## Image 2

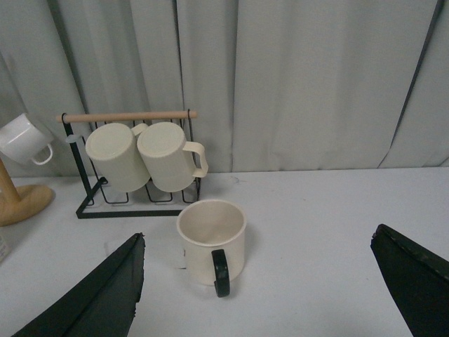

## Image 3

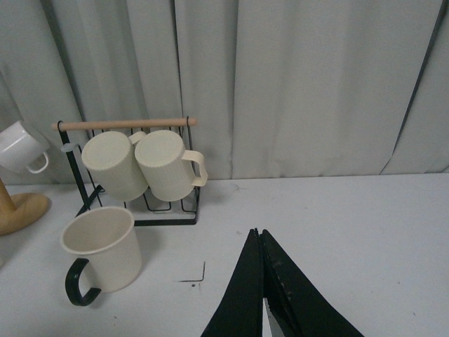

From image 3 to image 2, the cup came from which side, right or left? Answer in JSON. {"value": "left"}
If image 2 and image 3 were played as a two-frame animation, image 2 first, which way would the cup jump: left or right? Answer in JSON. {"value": "left"}
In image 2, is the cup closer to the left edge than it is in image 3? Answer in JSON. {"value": "no"}
